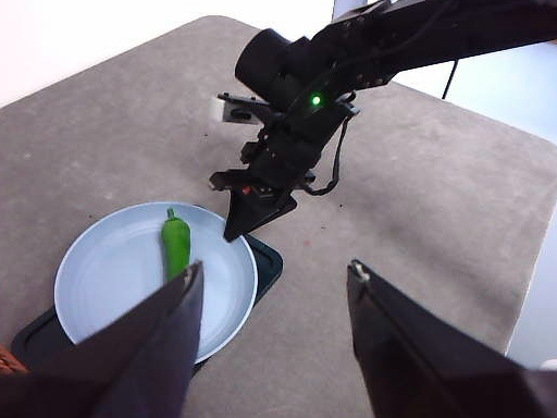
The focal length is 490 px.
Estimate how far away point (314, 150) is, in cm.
46.0
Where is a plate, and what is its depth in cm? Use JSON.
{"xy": [118, 287], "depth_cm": 54.6}
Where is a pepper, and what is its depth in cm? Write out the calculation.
Position in the image: (176, 244)
Edges: (161, 243), (189, 243)
Size in pixels = 189 − 161 = 28 px
True size ≈ 3.3 cm
Distance from the camera = focal length × true size / size in pixels = 490 × 3.3 / 28 = 57.8 cm
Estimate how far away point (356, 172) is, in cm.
74.0
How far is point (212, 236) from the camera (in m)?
0.60
